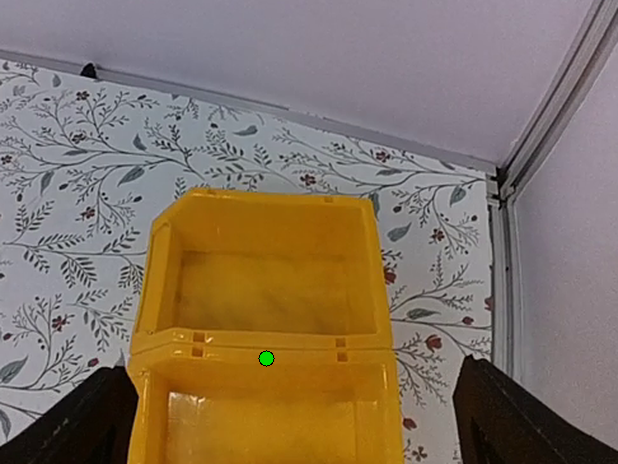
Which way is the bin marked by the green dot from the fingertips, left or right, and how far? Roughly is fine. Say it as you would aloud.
thirteen millimetres left
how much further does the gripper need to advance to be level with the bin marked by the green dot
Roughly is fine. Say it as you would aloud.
one hundred nine millimetres
